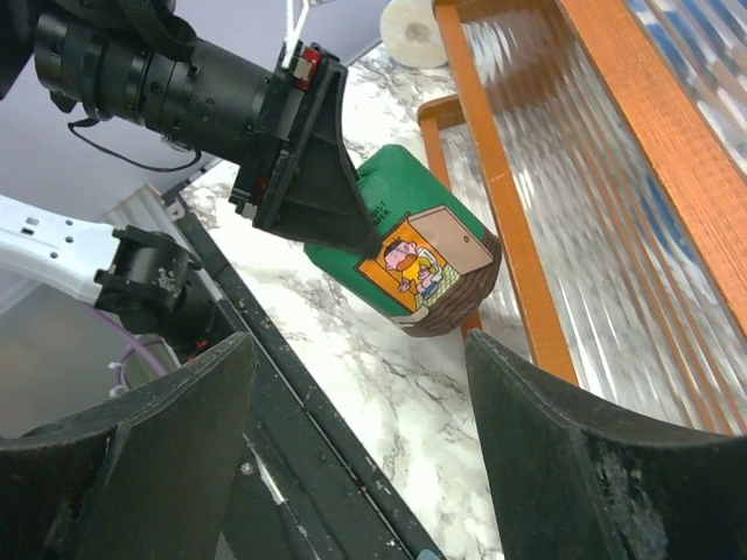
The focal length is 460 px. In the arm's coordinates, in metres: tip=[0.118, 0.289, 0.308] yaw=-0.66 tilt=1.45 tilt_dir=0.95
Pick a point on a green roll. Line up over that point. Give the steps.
Green roll: pixel (432, 274)
Where the gripper would land: (458, 484)
Gap right in the picture ≈ 0.011 m (measured parallel to the ground, though from here the point appears left of the landing spot)
Gap up in the picture ≈ 0.106 m
Picture right, in the arm's axes = (cos(yaw), sin(yaw)) = (cos(-0.66), sin(-0.66)) = (0.790, -0.613)
Picture up, in the arm's axes = (-sin(yaw), cos(yaw)) = (0.613, 0.790)
Move = gap right * picture right + gap up * picture up = 0.011 * (0.790, -0.613) + 0.106 * (0.613, 0.790) = (0.074, 0.077) m
New position = tip + move = (0.118, 0.289) + (0.074, 0.077) = (0.192, 0.366) m
Length of the move = sqrt(0.074^2 + 0.077^2) = 0.107 m
Lined up already (within 0.02 m)? 0.107 >= 0.02, so no
